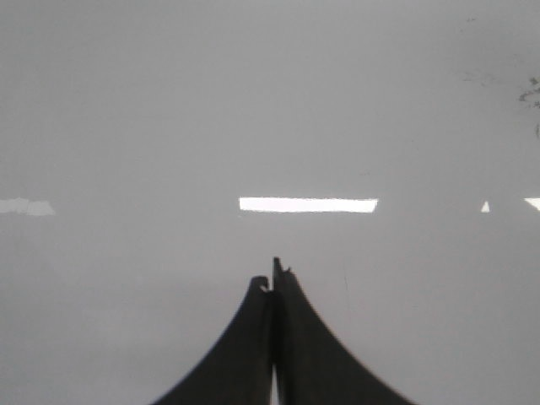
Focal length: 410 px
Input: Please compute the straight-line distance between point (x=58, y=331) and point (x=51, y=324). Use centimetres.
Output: ~0.9cm
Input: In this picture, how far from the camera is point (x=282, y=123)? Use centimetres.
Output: ~37.9cm
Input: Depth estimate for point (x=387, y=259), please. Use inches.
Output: ~14.2in
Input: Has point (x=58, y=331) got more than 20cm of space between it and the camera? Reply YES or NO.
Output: YES
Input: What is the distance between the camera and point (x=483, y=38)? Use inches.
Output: ~15.3in
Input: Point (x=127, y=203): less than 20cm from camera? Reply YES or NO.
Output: NO
